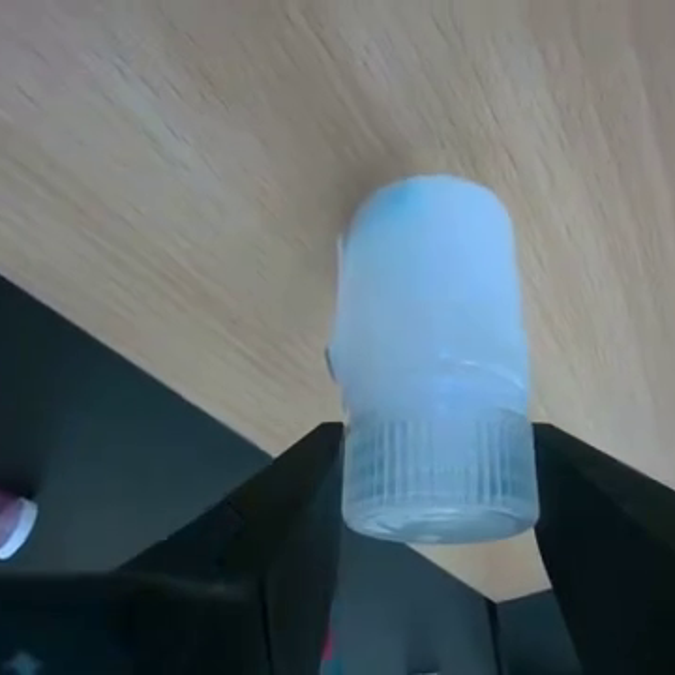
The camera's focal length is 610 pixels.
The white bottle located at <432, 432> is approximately 3 cm in width.
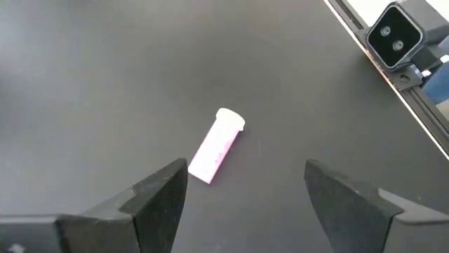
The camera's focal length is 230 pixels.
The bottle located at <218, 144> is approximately 2 cm in width.
